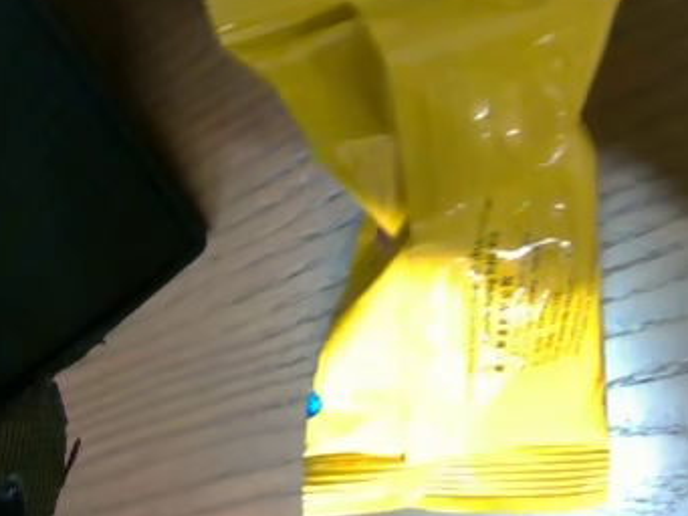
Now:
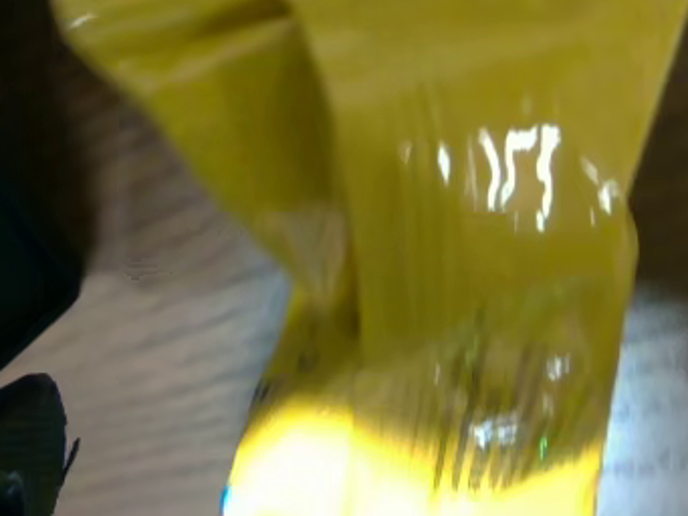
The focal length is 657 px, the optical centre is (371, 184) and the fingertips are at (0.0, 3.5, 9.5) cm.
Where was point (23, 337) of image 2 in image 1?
[158, 280]
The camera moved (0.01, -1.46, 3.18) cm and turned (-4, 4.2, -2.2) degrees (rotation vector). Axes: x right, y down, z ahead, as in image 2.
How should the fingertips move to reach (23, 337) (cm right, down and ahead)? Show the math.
Match in image 1: (158, 280)
Lens distortion: small
With the camera's turn undone = (158, 280) rotated by (4, -4.2, 2.2) degrees = (102, 226)
Disparity in y = 226 - 337 = -111 px
Pixels from centre = 226 - 184 = 42 px
Depth = (focal length · move down - pixels from centre · move ahead) / disparity = (657 · (-1.46) - 42 · 3.18) / (-111) = (-959.22 - 133.56) / (-111) = -1092.78 / (-111) = 9.8 cm
Right of the camera = (x - centre x) · depth / focal length = (23 - 371) · 9.8 / 657 = -5.2 cm
Down from the camera = (y - centre y) · depth / focal length = (337 - 184) · 9.8 / 657 = 2.3 cm
From the fingertips = (right, down, depth) - fingertips = (-5.2, 2.3, 9.8) - (0.0, 3.5, 9.5) = (-5.2, -1.2, 0.3) cm
If I closed now, would that point be between the fingertips? no
